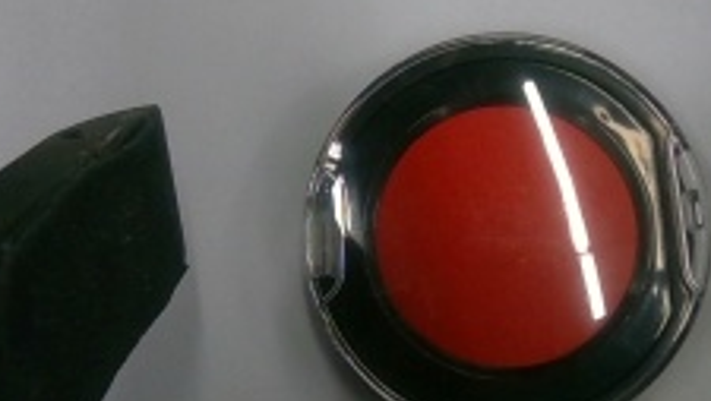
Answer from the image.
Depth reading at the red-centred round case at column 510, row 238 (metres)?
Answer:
0.101 m
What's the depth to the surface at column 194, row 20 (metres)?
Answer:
0.126 m
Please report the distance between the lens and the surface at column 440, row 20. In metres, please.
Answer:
0.118 m
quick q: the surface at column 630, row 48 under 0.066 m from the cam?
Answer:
no
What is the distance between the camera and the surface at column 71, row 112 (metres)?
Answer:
0.127 m
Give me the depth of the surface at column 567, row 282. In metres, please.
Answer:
0.099 m
